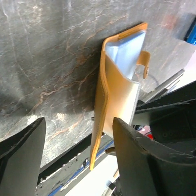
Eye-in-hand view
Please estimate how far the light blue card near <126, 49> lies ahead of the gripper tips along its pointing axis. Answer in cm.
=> Still 8 centimeters.
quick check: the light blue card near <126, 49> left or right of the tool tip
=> Should be right.
